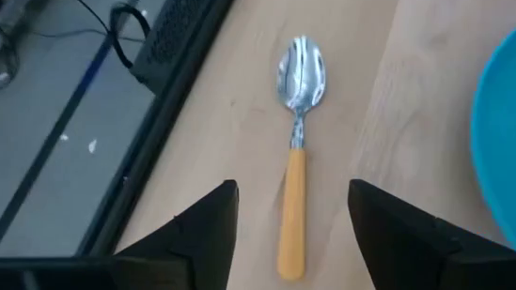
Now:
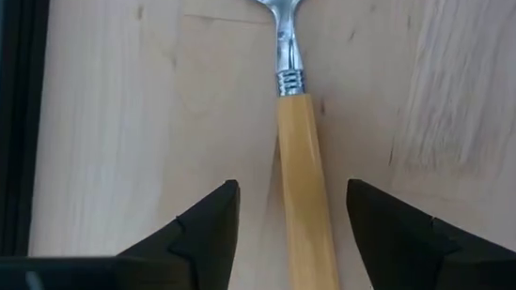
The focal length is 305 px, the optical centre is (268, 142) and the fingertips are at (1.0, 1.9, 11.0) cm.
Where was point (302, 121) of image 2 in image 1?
[299, 163]
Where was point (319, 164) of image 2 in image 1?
[303, 190]
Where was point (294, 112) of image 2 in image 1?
[296, 157]
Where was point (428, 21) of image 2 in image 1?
[364, 128]
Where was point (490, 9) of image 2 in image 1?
[392, 126]
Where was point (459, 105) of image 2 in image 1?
[375, 167]
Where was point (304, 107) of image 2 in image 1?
[300, 158]
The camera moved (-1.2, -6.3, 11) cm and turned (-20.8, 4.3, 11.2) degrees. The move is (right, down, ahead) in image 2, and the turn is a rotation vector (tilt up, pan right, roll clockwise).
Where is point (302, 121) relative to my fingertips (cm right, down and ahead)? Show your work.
Match in image 1: (299, 163)
Lens distortion: small
With the camera's turn undone = (299, 163) rotated by (20.8, -4.3, -11.2) degrees = (269, 46)
Shift in y = 46 - 121 = -75 px
Pixels from centre = 46 - 142 = -96 px
Depth = (focal length · move down - pixels from centre · move ahead) / shift = (305 · (-6.3) - (-96) · 11) / (-75) = (-1921.5 - (-1056)) / (-75) = -865.5 / (-75) = 11.5 cm
Right of the camera = (x - centre x) · depth / focal length = (302 - 268) · 11.5 / 305 = 1.3 cm
Down from the camera = (y - centre y) · depth / focal length = (121 - 142) · 11.5 / 305 = -0.8 cm
From the fingertips = (right, down, depth) - fingertips = (1.3, -0.8, 11.5) - (1.0, 1.9, 11.0) = (0.3, -2.7, 0.5) cm
If I closed now, would that point be between the fingertips? no
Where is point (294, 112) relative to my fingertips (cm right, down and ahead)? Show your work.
Match in image 1: (296, 157)
Lens distortion: small
With the camera's turn undone = (296, 157) rotated by (20.8, -4.3, -11.2) degrees = (265, 40)
Shift in y = 40 - 112 = -72 px
Pixels from centre = 40 - 142 = -102 px
Depth = (focal length · move down - pixels from centre · move ahead) / shift = (305 · (-6.3) - (-102) · 11) / (-72) = (-1921.5 - (-1122)) / (-72) = -799.5 / (-72) = 11.1 cm
Right of the camera = (x - centre x) · depth / focal length = (294 - 268) · 11.1 / 305 = 0.9 cm
Down from the camera = (y - centre y) · depth / focal length = (112 - 142) · 11.1 / 305 = -1.1 cm
From the fingertips = (right, down, depth) - fingertips = (0.9, -1.1, 11.1) - (1.0, 1.9, 11.0) = (-0.1, -3.0, 0.1) cm
If I closed now, would that point be between the fingertips? no
